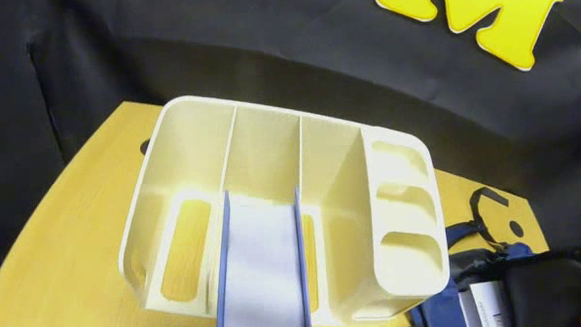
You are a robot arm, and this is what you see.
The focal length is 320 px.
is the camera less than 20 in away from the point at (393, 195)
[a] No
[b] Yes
[b]
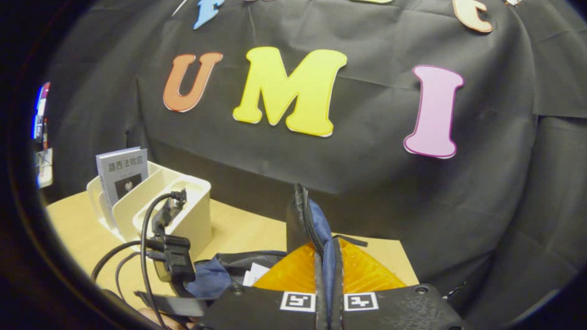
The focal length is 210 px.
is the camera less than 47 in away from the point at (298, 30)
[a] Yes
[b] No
[a]
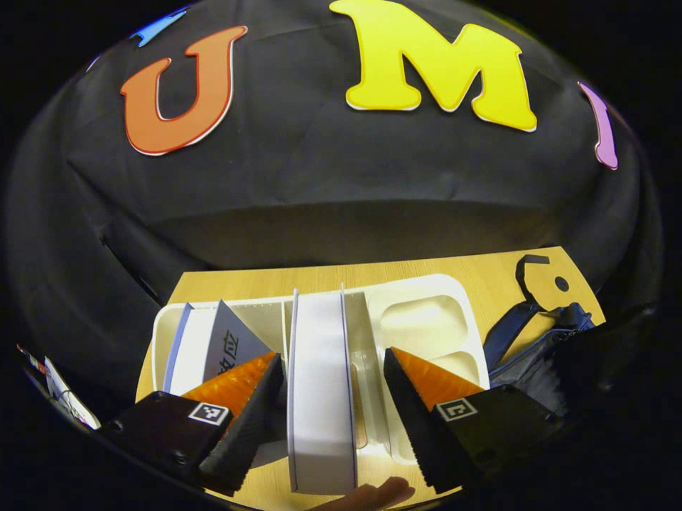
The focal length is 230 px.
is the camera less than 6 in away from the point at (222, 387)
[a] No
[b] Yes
[b]
